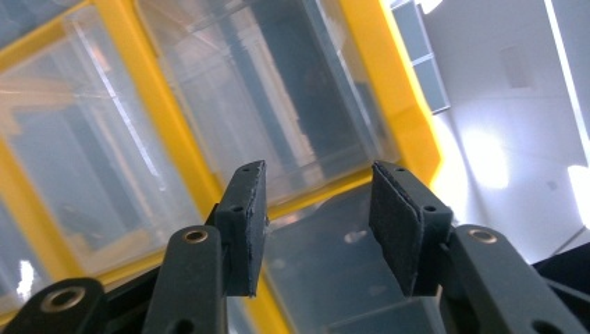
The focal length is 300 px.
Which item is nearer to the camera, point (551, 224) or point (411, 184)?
point (411, 184)

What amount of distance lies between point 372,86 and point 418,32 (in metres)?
2.411

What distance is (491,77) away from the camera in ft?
7.114

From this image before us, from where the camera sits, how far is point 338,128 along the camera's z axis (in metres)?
0.136

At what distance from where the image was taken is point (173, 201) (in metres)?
0.152

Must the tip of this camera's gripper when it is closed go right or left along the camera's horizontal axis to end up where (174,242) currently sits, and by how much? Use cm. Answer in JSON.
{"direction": "left", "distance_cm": 3.6}

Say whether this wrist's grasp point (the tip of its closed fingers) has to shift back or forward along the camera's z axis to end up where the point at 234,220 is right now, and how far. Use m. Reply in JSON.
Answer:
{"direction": "back", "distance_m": 0.037}

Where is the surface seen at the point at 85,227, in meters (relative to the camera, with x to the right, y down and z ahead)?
(-0.112, 0.033, 0.161)

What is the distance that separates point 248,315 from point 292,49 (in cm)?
13.0

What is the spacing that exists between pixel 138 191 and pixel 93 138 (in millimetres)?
35

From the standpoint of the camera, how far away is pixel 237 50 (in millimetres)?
137

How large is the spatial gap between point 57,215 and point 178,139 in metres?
0.086

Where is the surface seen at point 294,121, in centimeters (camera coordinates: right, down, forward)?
(0.0, -2.1, 13.9)

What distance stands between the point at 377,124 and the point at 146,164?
11.3 centimetres

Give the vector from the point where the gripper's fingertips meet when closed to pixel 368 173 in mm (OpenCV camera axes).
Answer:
(25, -4, 25)

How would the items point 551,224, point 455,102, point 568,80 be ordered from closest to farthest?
point 568,80, point 551,224, point 455,102

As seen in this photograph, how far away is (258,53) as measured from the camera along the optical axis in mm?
136

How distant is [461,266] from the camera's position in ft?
0.204

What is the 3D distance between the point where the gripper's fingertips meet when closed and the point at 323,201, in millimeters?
32

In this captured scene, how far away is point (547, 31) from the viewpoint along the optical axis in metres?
1.673

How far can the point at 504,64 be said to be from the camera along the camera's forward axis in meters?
2.028

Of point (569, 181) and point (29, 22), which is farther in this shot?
point (569, 181)

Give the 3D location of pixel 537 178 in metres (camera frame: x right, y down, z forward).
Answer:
(1.758, 0.087, 2.162)

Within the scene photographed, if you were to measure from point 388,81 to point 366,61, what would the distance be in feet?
0.039

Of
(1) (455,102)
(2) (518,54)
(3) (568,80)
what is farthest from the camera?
(1) (455,102)

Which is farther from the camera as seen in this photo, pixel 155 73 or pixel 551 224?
pixel 551 224

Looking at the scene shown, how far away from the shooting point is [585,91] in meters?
1.645
